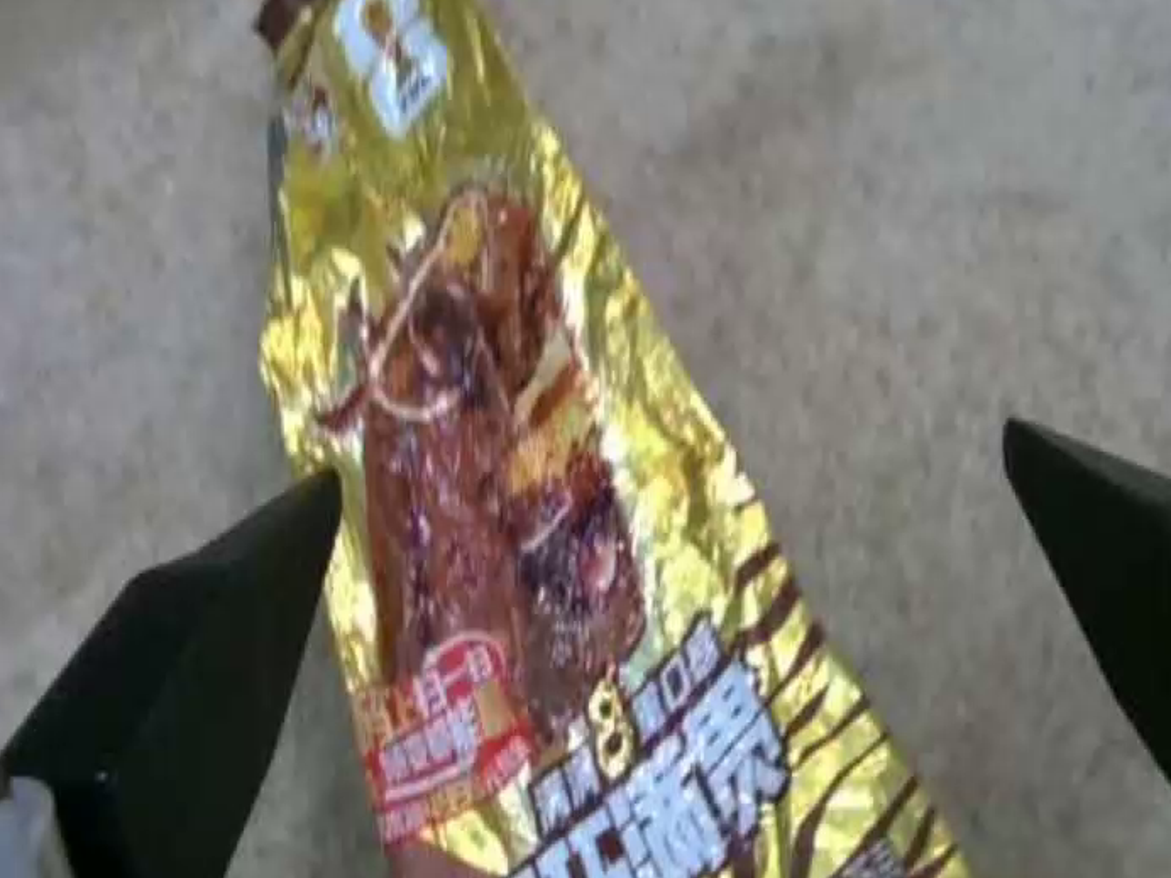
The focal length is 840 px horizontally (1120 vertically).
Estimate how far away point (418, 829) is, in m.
0.124
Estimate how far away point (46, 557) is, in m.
0.155
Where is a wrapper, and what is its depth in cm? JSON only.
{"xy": [491, 417], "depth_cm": 15.4}
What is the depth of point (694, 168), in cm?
20.0
